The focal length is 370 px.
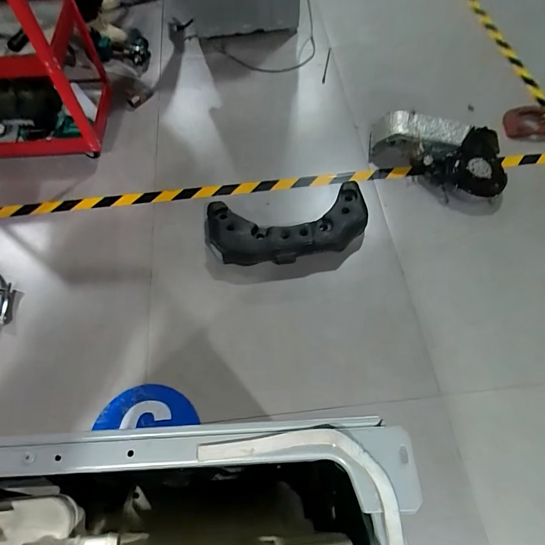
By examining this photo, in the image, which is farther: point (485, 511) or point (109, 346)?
point (109, 346)

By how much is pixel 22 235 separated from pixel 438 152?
144.3 centimetres

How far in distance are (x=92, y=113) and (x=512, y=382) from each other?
1679mm

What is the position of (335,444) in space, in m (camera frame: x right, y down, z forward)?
(0.038, 0.104, 0.228)

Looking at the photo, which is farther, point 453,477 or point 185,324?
point 185,324

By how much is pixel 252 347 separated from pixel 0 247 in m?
0.90

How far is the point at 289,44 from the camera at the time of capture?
161.0cm

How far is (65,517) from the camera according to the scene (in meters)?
0.24

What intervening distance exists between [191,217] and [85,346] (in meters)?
0.51

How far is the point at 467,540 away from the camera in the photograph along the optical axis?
2.835 ft

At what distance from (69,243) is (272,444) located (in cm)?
124.1

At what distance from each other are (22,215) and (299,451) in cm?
143.2

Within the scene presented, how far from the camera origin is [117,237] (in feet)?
4.12

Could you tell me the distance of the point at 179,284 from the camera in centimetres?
118.4

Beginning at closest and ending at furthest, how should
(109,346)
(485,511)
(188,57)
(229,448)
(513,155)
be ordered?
(229,448) → (485,511) → (109,346) → (513,155) → (188,57)

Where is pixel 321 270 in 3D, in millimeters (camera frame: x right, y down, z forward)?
(154, -6, 1170)

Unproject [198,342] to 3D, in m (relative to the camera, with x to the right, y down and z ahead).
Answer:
(-0.221, 0.209, 1.118)

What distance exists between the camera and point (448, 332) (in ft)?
3.54

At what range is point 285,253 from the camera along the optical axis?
1.16 m

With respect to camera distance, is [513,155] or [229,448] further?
[513,155]

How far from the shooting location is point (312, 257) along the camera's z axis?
116.6 cm

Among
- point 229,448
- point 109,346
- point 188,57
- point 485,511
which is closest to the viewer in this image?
point 229,448

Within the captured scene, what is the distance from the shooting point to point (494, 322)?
1082 mm
